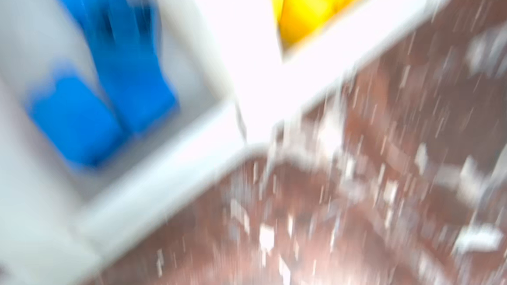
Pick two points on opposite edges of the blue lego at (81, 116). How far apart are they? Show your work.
Real size ~ 3.1 cm
Opposite edges: (52, 143), (100, 100)
Apparent size = sqrt((100 - 52)**2 + (143 - 100)**2) = 64 px
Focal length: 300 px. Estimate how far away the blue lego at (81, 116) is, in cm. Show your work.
Distance = focal length * real size / apparent size = 300 * 3.1 / 64 = 14.5 cm
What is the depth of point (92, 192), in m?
0.178
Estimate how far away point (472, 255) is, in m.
0.185
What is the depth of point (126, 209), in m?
0.141
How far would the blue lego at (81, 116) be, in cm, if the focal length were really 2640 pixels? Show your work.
Distance = focal length * real size / apparent size = 2640 * 3.1 / 64 = 127.9 cm
